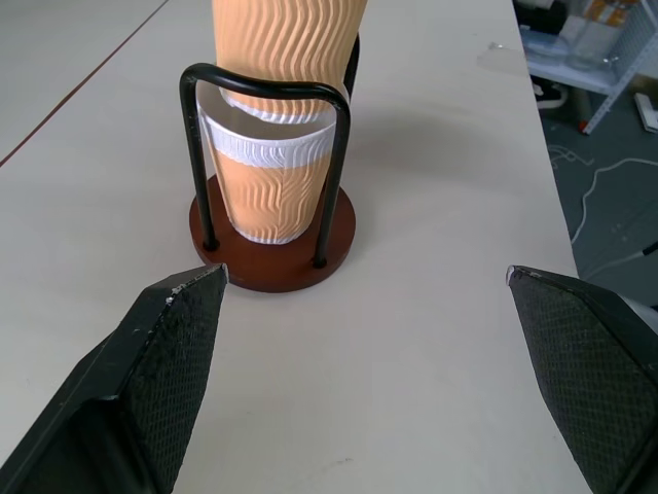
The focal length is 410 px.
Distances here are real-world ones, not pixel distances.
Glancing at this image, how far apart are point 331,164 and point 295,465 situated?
0.138 m

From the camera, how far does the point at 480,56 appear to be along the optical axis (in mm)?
435

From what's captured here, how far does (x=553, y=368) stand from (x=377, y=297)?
0.161 metres

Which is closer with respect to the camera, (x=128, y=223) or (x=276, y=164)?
(x=276, y=164)

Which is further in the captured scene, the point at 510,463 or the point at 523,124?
the point at 523,124

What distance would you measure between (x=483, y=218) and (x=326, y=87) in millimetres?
188

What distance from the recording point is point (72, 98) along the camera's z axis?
30.7 cm

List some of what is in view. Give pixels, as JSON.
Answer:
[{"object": "white rim band", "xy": [271, 152]}]

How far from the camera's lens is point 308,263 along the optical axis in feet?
0.790

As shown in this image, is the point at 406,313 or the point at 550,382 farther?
the point at 406,313

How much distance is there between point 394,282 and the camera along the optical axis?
9.86 inches

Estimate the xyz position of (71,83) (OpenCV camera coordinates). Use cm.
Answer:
(-20.3, -13.1, 31.6)

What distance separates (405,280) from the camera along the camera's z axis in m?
0.252

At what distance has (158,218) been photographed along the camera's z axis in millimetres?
253

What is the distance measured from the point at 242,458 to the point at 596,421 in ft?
0.508

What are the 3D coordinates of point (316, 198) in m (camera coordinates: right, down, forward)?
(-0.007, -0.028, 0.224)

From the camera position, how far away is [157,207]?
25.8 centimetres

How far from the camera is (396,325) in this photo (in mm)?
233
